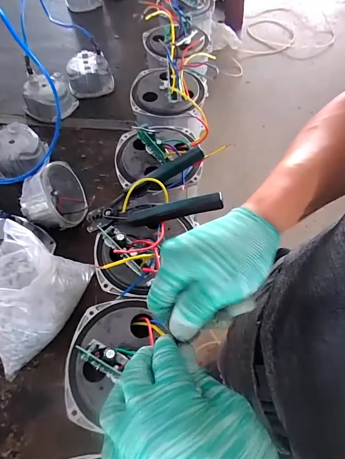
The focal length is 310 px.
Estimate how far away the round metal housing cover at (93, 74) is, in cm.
88.9
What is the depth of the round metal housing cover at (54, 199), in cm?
63.8
